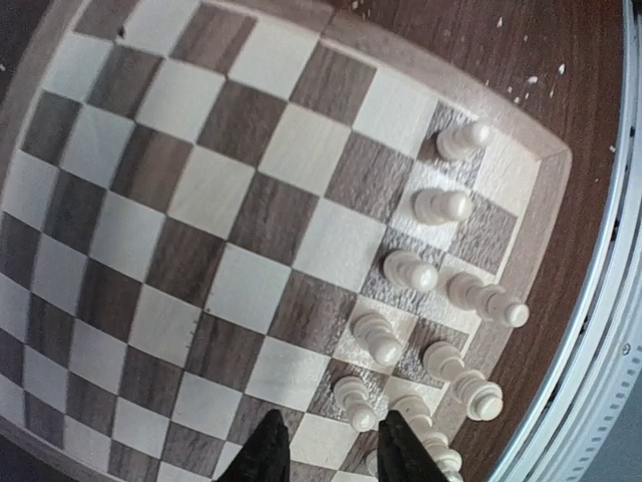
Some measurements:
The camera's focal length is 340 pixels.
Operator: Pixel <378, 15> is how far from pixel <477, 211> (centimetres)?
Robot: 11.6 cm.
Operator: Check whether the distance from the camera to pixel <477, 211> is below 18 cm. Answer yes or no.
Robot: Yes.
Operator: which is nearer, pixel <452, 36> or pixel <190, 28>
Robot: Pixel <190, 28>.
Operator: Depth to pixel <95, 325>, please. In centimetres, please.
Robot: 12.6 cm.
